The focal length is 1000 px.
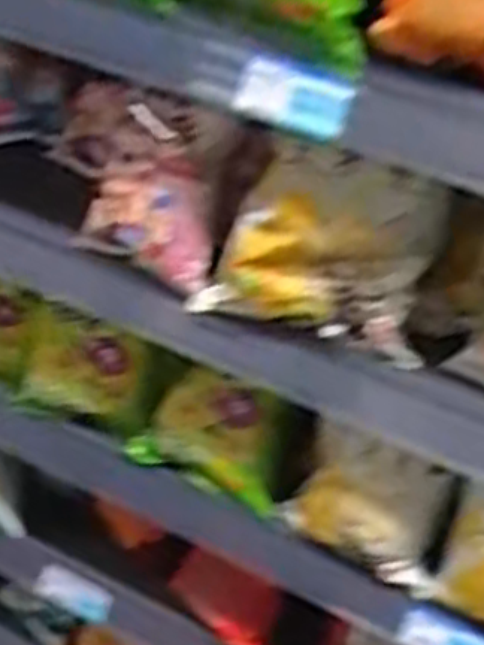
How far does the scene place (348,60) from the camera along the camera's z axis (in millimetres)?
693

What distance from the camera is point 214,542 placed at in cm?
103.3

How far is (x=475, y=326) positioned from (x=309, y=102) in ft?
0.766

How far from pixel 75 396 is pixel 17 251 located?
15.7 centimetres

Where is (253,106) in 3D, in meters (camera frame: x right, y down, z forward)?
(0.007, -0.148, 0.719)

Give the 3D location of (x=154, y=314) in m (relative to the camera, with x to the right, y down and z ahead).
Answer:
(-0.079, -0.007, 0.914)

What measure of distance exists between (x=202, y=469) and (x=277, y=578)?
0.145m

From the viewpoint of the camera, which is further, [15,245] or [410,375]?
[15,245]

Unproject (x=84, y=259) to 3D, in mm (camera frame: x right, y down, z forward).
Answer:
(-146, -58, 937)

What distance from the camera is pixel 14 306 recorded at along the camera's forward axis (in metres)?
1.075

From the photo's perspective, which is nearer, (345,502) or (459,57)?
(459,57)

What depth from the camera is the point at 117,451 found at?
1031 mm

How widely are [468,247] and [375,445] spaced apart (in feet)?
0.595

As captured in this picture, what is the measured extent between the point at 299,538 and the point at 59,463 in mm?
308

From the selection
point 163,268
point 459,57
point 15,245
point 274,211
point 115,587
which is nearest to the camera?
point 459,57

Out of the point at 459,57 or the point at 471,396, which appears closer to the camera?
the point at 459,57

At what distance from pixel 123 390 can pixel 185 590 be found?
25.6 cm

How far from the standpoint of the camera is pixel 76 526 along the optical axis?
1.188m

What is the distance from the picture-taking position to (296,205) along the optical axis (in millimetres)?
768

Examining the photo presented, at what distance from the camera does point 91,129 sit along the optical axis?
102.4 centimetres

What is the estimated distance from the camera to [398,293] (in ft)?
2.559

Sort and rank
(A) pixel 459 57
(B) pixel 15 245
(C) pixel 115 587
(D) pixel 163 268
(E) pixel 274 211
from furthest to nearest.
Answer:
(C) pixel 115 587 → (B) pixel 15 245 → (D) pixel 163 268 → (E) pixel 274 211 → (A) pixel 459 57

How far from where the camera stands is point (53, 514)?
119.1 centimetres
